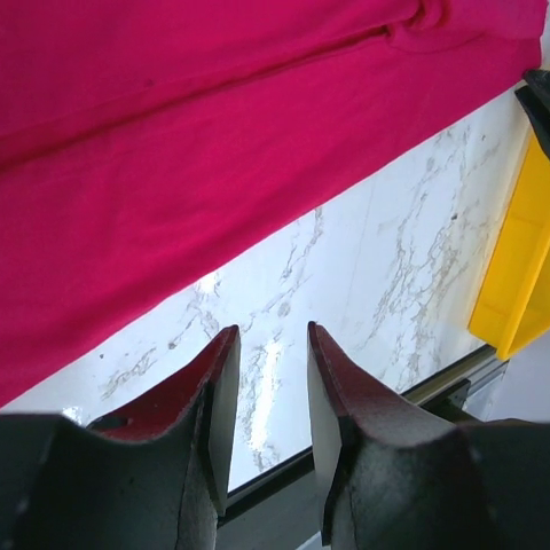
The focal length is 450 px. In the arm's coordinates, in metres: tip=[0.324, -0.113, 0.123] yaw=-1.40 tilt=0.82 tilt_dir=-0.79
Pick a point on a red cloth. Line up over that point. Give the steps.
Red cloth: at (102, 148)
Going straight down, the gripper lands at: (126, 243)
Offset right in the image ~ -0.004 m
Offset up in the image ~ 0.046 m
Image right, in the arm's axes = (cos(yaw), sin(yaw)) = (cos(-1.40), sin(-1.40)) = (0.170, -0.985)
Image up, in the arm's axes = (-sin(yaw), cos(yaw)) = (0.985, 0.170)
Move = offset right * image right + offset up * image up = -0.004 * (0.170, -0.985) + 0.046 * (0.985, 0.170) = (0.045, 0.012) m
Goal = tip + move = (0.324, -0.113) + (0.045, 0.012) = (0.369, -0.101) m
Length of the move = sqrt(0.045**2 + 0.012**2) = 0.047 m
Lined up already (within 0.02 m)? 0.047 >= 0.02, so no
